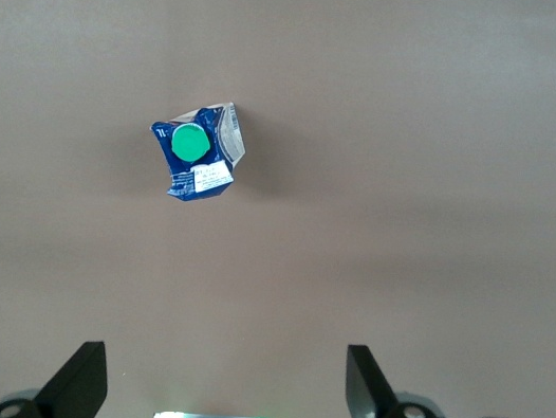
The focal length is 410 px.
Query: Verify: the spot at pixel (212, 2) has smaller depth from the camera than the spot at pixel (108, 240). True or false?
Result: true
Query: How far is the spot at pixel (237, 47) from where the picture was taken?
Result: around 0.523 m
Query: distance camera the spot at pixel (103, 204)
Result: around 0.571 m
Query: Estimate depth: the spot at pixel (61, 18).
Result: around 0.504 m
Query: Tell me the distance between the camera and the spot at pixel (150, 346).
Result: around 0.635 m
